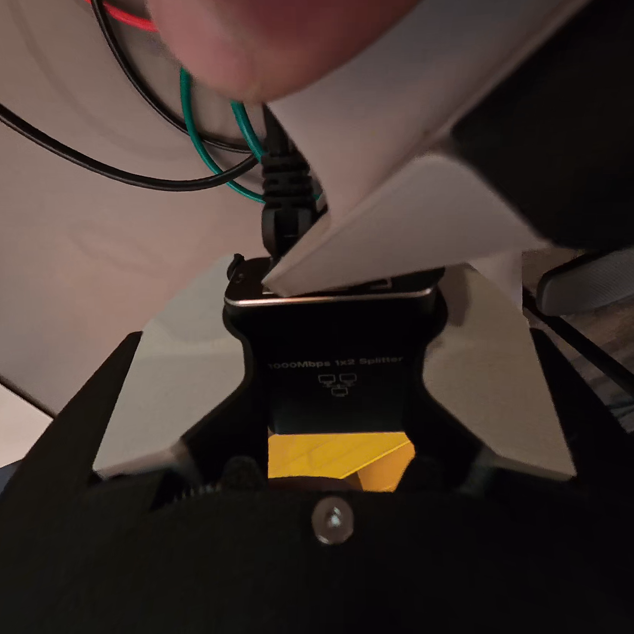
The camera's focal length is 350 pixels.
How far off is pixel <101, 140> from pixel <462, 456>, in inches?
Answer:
About 11.3 inches
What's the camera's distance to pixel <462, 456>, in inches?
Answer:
About 2.6 inches
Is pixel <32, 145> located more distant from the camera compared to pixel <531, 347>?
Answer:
Yep
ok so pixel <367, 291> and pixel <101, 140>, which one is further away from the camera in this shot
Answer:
Pixel <101, 140>
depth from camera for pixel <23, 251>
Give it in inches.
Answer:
About 10.7 inches
